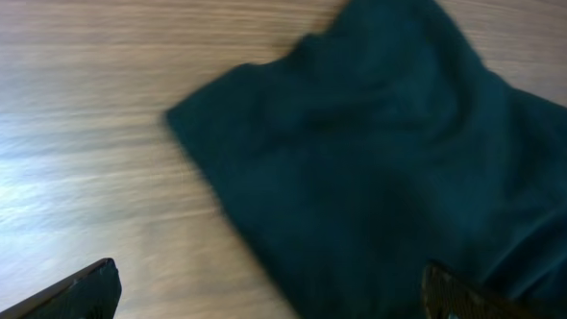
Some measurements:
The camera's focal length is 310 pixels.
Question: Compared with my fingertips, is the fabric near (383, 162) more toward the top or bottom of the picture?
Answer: Top.

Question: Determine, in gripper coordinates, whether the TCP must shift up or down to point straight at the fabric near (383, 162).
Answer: Down.

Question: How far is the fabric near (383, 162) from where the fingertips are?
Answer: 6.8 inches.

